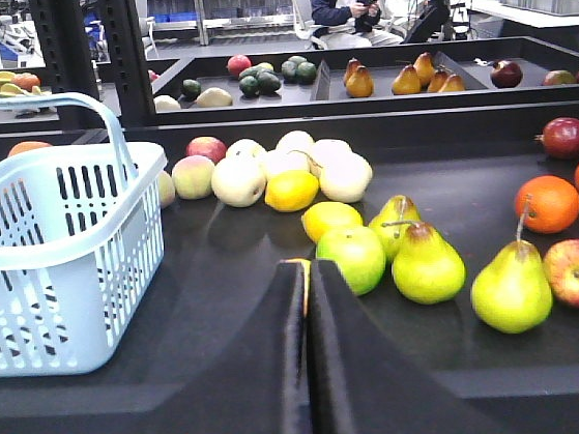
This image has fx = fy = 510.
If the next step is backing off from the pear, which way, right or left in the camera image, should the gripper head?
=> Left
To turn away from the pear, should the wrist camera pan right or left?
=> Left
